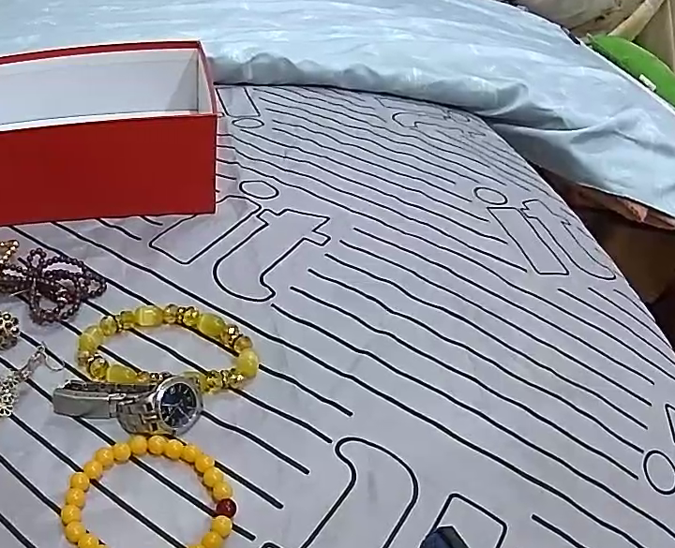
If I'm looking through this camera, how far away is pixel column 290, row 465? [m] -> 0.224 meters
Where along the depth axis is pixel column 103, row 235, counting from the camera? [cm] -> 32.3 centimeters
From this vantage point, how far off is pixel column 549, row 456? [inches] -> 9.9 inches
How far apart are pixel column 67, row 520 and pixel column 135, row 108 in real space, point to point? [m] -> 0.383 meters
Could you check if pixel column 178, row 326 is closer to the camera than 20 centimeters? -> no
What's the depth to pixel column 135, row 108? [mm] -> 472 millimeters
